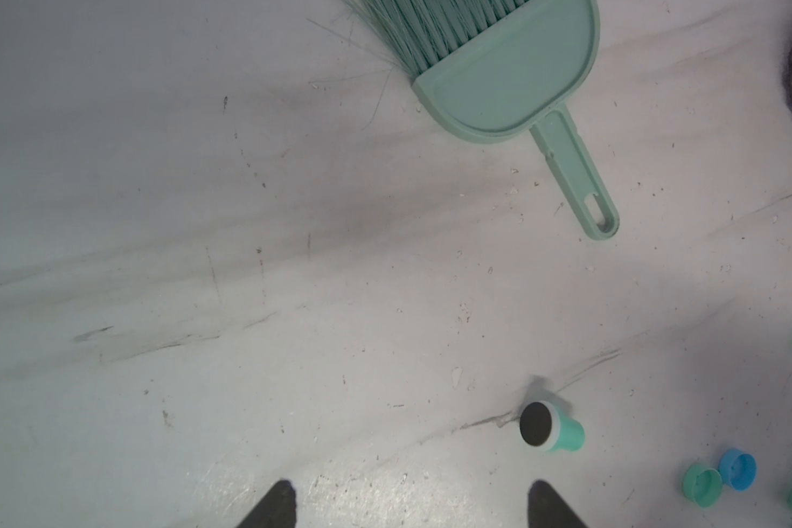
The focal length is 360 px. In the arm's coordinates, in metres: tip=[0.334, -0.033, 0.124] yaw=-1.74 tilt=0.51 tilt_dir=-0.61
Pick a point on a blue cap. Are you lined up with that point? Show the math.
Blue cap: pixel (739, 468)
Going straight down, the gripper lands at: (371, 392)
Gap right in the image ≈ 0.271 m
Gap up in the image ≈ -0.071 m
Image right, in the arm's axes = (cos(yaw), sin(yaw)) = (cos(-1.74), sin(-1.74)) = (-0.168, -0.986)
Image up, in the arm's axes = (-sin(yaw), cos(yaw)) = (0.986, -0.168)
Move = gap right × image right + gap up × image up = 0.271 × (-0.168, -0.986) + (-0.071) × (0.986, -0.168) = (-0.116, -0.255) m
Target = tip + move = (0.334, -0.033) + (-0.116, -0.255) = (0.218, -0.288) m
Distance to move = √((-0.116)² + (-0.255)²) = 0.280 m
Lined up (within 0.02 m)? 0.280 ≥ 0.02, so no
